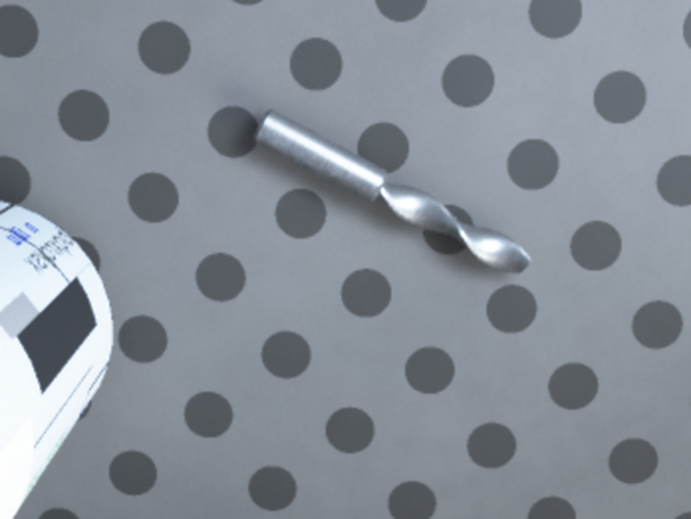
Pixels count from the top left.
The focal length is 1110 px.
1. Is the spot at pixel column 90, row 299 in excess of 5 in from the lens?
yes
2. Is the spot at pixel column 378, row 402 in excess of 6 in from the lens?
yes
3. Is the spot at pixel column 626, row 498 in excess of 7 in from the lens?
yes
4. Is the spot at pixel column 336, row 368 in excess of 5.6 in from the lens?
yes
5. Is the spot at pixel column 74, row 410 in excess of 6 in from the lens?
yes
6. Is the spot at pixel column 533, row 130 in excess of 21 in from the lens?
no
